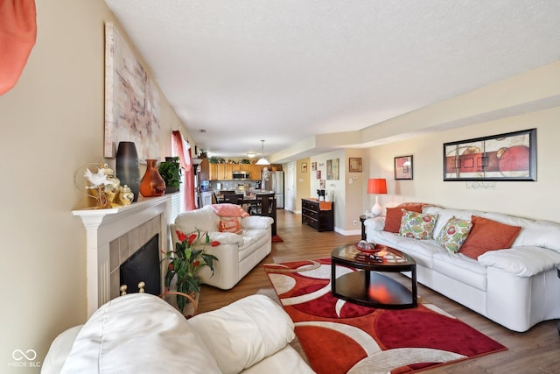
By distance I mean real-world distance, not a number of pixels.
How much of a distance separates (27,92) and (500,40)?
285 centimetres

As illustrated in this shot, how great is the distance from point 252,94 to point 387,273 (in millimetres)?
3083

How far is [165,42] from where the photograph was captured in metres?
1.86

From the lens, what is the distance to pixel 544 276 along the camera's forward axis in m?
2.23

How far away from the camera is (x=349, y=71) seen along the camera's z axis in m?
2.38

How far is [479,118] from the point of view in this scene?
3.09m

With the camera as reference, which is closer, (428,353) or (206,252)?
(428,353)

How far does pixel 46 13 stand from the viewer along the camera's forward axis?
37.6 inches

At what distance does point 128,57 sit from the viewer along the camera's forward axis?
1.67 meters

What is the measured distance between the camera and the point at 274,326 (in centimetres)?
127

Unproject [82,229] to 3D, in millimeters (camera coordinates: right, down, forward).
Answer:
(-944, 201, 1173)

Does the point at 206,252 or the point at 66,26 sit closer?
the point at 66,26

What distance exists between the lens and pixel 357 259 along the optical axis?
2.74 m

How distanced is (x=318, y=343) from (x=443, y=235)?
7.30ft

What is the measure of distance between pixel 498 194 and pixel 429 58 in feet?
7.32

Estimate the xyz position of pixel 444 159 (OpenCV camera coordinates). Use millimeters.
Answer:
(2618, -433, 3914)

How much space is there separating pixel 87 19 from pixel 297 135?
4610 millimetres

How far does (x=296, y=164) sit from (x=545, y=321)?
7.66 metres

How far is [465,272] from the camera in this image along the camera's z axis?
2525 millimetres

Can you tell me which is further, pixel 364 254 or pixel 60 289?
pixel 364 254

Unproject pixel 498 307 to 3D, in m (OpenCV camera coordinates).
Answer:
(1.99, 1.10, 2.24)

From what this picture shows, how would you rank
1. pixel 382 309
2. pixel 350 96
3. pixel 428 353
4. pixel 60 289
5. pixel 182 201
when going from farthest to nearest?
pixel 182 201 → pixel 350 96 → pixel 382 309 → pixel 428 353 → pixel 60 289

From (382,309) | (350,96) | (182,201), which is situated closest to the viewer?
(382,309)
